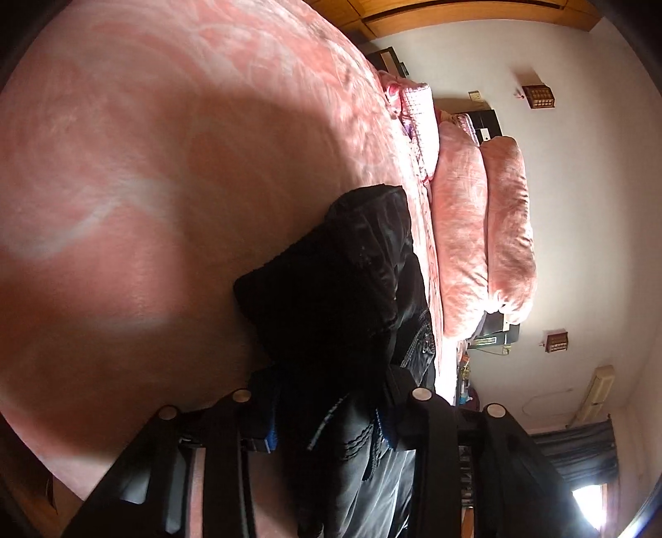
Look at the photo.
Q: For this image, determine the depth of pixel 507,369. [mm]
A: About 1937 millimetres from the camera.
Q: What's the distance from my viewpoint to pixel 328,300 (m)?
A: It's roughly 0.097 metres from the lens.
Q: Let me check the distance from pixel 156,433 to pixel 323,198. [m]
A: Approximately 0.149 metres.
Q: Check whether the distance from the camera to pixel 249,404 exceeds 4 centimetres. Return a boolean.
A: true
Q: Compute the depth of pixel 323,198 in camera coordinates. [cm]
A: That's 15.5 centimetres.
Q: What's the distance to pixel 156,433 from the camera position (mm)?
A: 50 millimetres from the camera.
